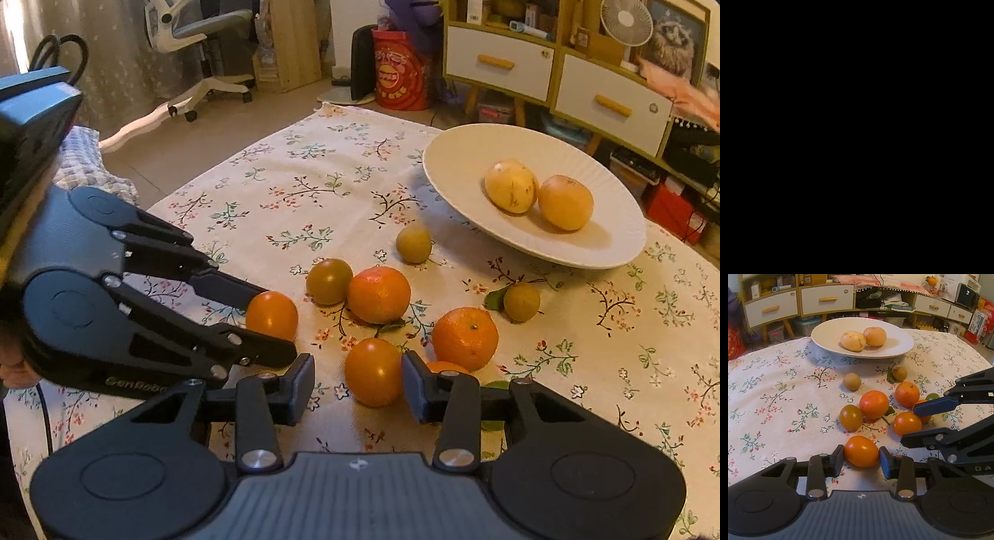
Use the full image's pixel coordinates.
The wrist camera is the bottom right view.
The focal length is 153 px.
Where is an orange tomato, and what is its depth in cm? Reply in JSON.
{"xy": [861, 451], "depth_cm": 14.4}
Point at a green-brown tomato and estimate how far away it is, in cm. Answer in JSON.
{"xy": [851, 416], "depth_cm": 17.9}
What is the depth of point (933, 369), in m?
0.288
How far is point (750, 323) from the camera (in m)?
0.685
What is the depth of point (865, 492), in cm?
6.0
